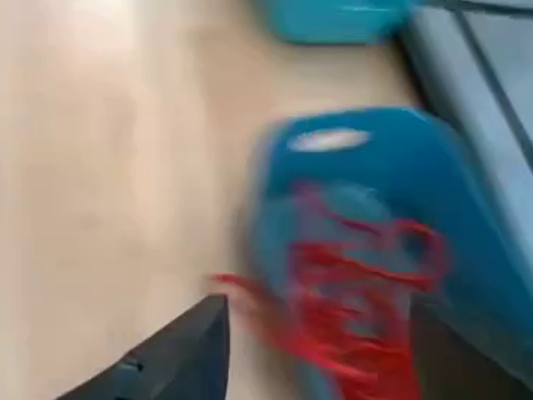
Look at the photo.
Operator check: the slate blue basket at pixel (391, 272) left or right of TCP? right
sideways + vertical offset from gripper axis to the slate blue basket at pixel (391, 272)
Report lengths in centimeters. right 5.5 centimetres, then down 5.1 centimetres
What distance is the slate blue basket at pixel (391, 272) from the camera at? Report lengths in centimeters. approximately 25.8 centimetres
